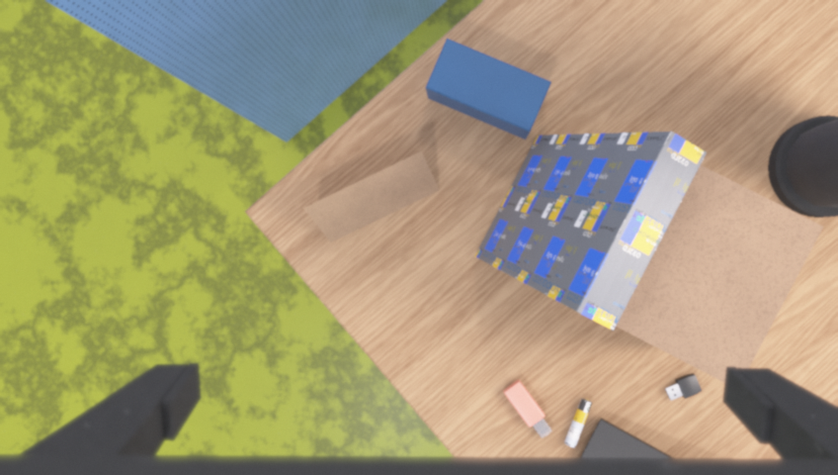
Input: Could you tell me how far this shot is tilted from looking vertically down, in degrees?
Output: 4
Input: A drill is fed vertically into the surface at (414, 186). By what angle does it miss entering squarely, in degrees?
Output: 60
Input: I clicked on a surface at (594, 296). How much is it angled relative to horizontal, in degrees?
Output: 17
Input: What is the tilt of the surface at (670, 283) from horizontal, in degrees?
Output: 0
